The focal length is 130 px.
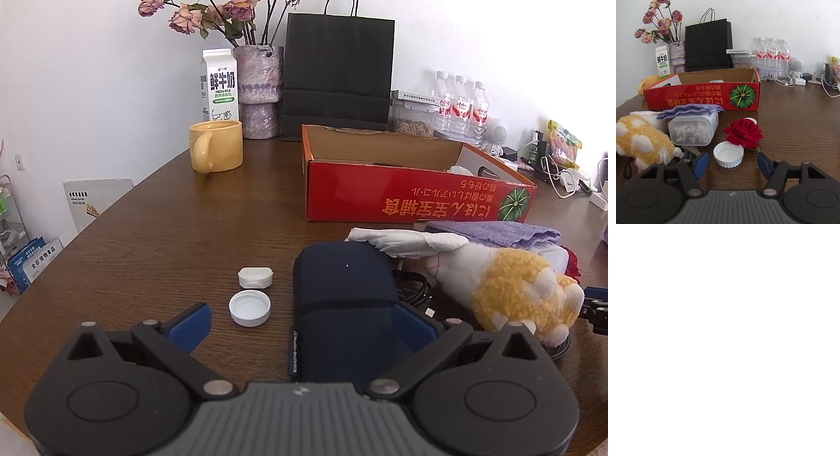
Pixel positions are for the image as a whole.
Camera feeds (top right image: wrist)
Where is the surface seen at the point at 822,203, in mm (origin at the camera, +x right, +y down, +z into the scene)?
(42, 39, 34)

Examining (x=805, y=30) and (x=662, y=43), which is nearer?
(x=805, y=30)

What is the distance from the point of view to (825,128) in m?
0.225

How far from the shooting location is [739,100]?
0.296 meters

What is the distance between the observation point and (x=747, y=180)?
142mm

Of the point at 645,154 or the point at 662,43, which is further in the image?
the point at 662,43

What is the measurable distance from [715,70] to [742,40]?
1.071 feet

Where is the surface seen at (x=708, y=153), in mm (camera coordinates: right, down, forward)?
(-30, 63, 186)

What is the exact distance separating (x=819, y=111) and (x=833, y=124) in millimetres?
71

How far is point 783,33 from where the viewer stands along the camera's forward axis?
1.890 feet

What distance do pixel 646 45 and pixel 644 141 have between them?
3.421 feet

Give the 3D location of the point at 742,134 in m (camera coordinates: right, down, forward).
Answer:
(0.019, 0.030, 0.172)

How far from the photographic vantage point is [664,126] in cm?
19.8

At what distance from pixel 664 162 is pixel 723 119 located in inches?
6.69

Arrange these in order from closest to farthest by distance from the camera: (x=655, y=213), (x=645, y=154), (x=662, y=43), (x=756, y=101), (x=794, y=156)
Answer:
1. (x=655, y=213)
2. (x=645, y=154)
3. (x=794, y=156)
4. (x=756, y=101)
5. (x=662, y=43)

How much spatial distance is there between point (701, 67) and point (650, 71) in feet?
1.754

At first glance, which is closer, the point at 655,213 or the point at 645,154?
the point at 655,213

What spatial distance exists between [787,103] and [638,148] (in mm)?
363

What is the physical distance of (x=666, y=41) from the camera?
622 mm

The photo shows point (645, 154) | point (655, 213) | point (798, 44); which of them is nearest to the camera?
point (655, 213)

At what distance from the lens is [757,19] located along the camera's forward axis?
575 mm

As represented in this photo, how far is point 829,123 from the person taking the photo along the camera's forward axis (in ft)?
0.794

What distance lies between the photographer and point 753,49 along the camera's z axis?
665 millimetres
